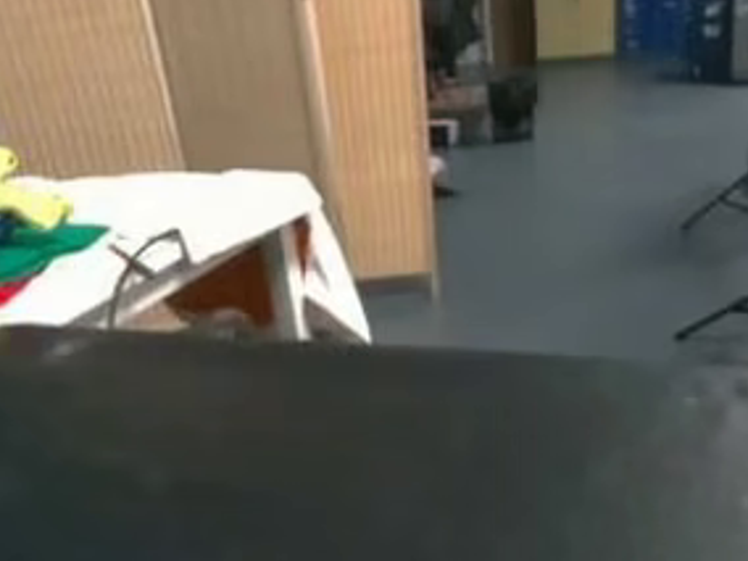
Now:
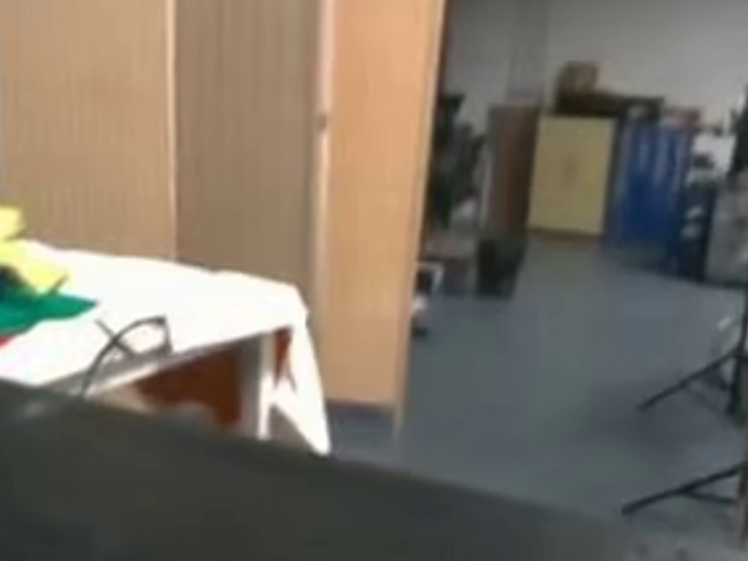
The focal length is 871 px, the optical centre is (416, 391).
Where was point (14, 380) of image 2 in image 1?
[40, 323]
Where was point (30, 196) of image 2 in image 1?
[24, 128]
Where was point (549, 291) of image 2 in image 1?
[570, 123]
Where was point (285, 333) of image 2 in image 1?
[303, 222]
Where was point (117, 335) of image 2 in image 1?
[133, 258]
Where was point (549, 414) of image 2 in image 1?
[589, 253]
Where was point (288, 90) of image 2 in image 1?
out of view
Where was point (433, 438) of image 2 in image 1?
[475, 298]
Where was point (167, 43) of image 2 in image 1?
out of view
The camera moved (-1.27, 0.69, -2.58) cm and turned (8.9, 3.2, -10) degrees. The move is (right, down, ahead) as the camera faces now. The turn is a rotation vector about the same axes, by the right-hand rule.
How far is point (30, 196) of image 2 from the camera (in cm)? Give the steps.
Same point in image 1: (24, 128)
Lens distortion: small
Corrected for the turn = (24, 128) rotated by (-8.9, -3.2, 10) degrees = (21, 198)
Parallax in x = 21 - 30 = -9 px, too small to triangulate
Depth ~ 248.4 cm
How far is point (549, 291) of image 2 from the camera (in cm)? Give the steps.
Same point in image 1: (570, 123)
Lens distortion: small
Corrected for the turn = (570, 123) rotated by (-8.9, -3.2, 10) degrees = (547, 292)
Parallax in x = 547 - 549 = -2 px, too small to triangulate
Depth ~ 558.9 cm
